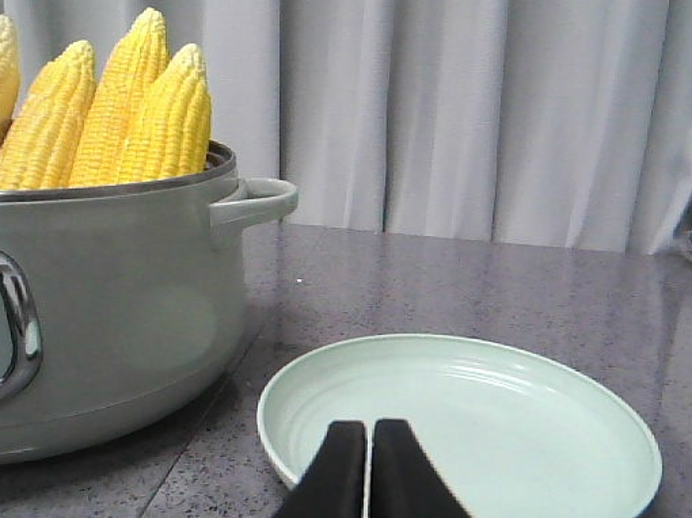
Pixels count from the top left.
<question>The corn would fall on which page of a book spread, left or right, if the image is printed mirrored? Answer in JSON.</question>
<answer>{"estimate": "right"}</answer>
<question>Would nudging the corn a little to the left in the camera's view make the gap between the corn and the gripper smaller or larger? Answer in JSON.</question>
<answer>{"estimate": "larger"}</answer>
